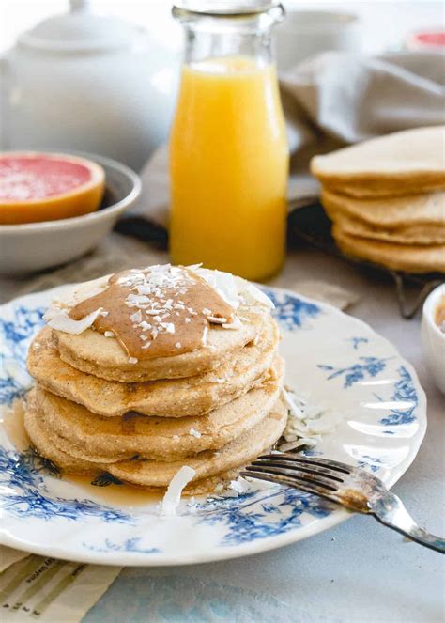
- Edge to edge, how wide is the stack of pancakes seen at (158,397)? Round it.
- 11 cm
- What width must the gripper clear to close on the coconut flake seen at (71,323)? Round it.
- 1 cm
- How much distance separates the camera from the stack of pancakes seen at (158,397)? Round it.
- 54 cm
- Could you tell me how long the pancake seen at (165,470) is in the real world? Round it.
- 10 cm
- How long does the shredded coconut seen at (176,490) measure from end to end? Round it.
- 2 cm
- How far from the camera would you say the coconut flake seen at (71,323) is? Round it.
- 57 cm
